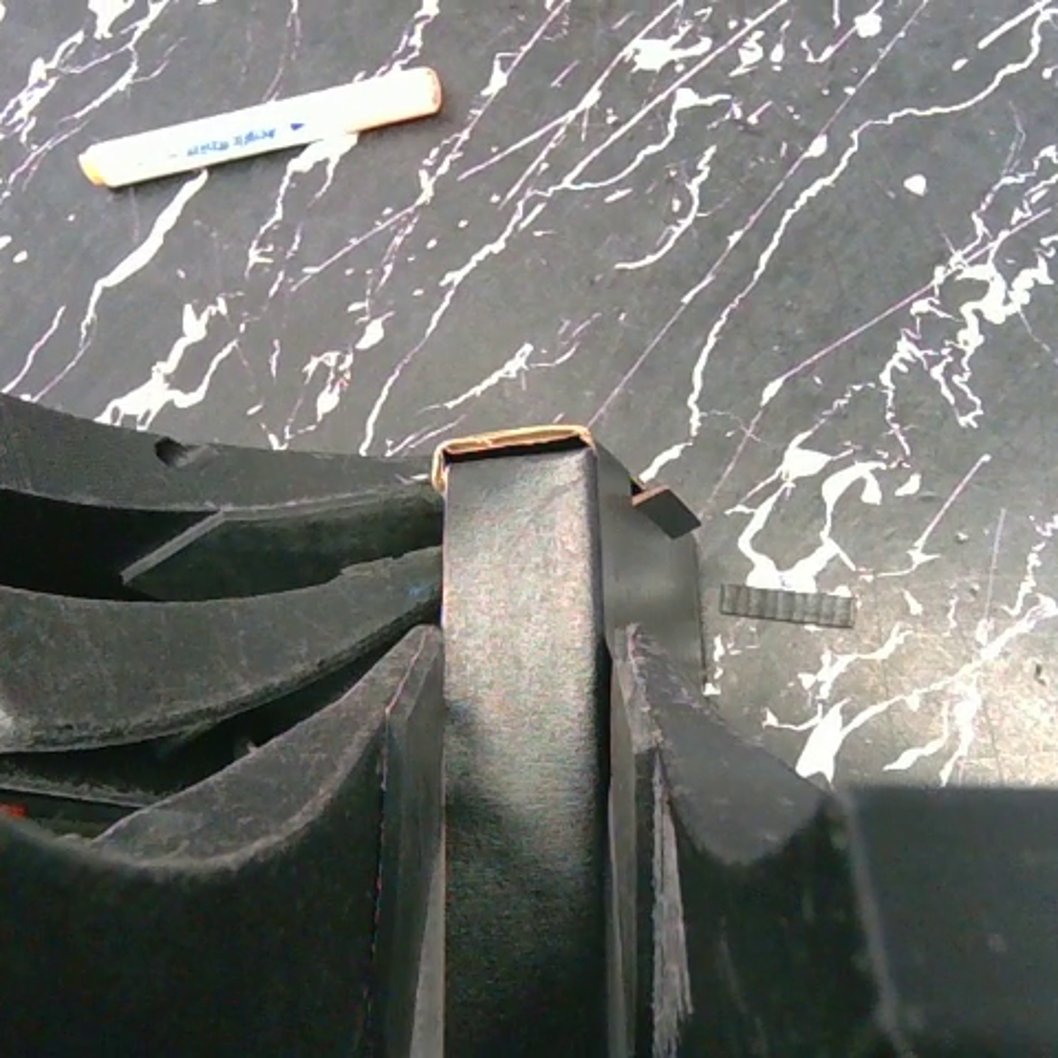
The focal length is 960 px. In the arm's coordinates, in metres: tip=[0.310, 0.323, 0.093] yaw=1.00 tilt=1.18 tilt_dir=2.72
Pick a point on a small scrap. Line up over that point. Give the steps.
Small scrap: pixel (799, 607)
Where the gripper would land: (526, 651)
Offset right in the image: about 0.035 m
Offset up in the image: about 0.019 m
Image right, in the arm's axes = (cos(yaw), sin(yaw)) = (cos(1.00), sin(1.00)) = (0.540, 0.841)
Image up, in the arm's axes = (-sin(yaw), cos(yaw)) = (-0.841, 0.540)
Move = offset right * image right + offset up * image up = 0.035 * (0.540, 0.841) + 0.019 * (-0.841, 0.540) = (0.003, 0.040) m
New position = tip + move = (0.310, 0.323) + (0.003, 0.040) = (0.313, 0.363) m
Length of the move = sqrt(0.003^2 + 0.040^2) = 0.040 m
Lined up before the move (within 0.02 m)? 0.040 >= 0.02, so no
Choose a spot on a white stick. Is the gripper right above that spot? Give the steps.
White stick: pixel (397, 98)
Where the gripper would land: (526, 651)
Offset right in the image: about -0.066 m
Offset up in the image: about 0.174 m
Image right, in the arm's axes = (cos(yaw), sin(yaw)) = (cos(1.00), sin(1.00)) = (0.540, 0.841)
Image up, in the arm's axes = (-sin(yaw), cos(yaw)) = (-0.841, 0.540)
Move = offset right * image right + offset up * image up = -0.066 * (0.540, 0.841) + 0.174 * (-0.841, 0.540) = (-0.182, 0.038) m
New position = tip + move = (0.310, 0.323) + (-0.182, 0.038) = (0.128, 0.361) m
Length of the move = sqrt((-0.182)^2 + 0.038^2) = 0.186 m
Lined up (within 0.02 m)? 0.186 >= 0.02, so no
